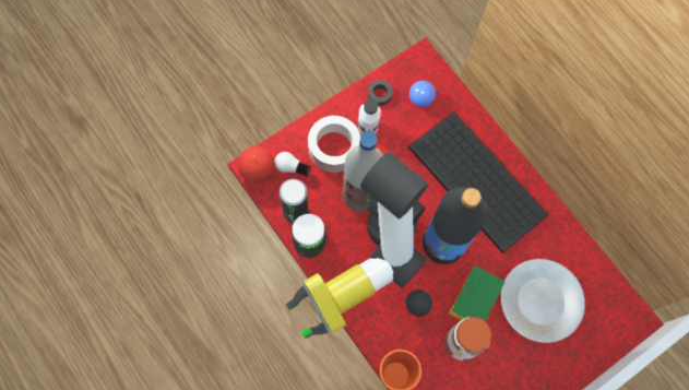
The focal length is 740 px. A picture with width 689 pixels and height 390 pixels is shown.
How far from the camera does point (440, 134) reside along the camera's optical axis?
5.234ft

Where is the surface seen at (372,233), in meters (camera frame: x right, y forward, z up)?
(0.058, 1.504, -0.078)

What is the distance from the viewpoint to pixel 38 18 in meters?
2.695

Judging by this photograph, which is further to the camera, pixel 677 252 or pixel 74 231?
pixel 74 231

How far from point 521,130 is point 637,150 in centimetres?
44.1

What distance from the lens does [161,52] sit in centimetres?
266.3

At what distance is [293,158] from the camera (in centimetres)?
154.9

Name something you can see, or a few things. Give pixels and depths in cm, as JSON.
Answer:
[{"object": "can", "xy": [294, 199], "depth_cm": 141.8}, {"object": "bottle", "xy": [454, 225], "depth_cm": 129.3}, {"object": "jar", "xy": [308, 236], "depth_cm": 142.4}]

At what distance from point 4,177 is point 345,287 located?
1631 mm

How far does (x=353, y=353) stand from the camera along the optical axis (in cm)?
234.4

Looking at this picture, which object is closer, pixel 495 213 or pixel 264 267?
pixel 495 213

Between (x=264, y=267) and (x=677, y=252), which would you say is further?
(x=264, y=267)

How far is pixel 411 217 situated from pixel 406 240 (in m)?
0.059

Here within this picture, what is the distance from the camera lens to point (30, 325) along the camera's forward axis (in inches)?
92.45

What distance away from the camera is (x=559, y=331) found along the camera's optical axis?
1.472 meters

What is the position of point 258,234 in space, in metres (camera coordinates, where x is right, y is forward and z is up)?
(-0.285, 2.460, -0.131)

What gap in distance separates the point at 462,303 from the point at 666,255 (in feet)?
1.961

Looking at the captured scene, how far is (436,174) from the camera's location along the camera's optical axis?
157.0 centimetres
